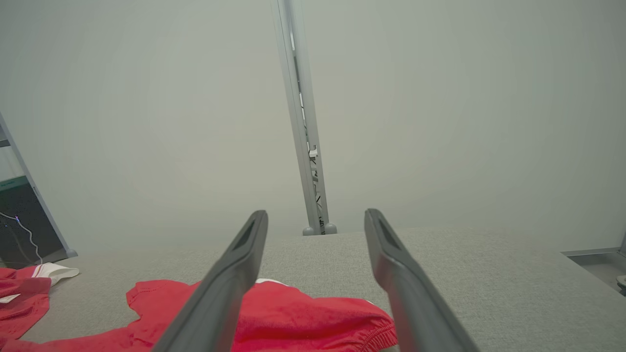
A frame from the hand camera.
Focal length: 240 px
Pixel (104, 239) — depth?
87.7 centimeters.
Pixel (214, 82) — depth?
67.5 centimeters.
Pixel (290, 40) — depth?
62.7 centimeters.
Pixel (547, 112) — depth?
61.1 centimeters.
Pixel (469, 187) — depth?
70.1 centimeters.
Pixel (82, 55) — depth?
68.0 centimeters.
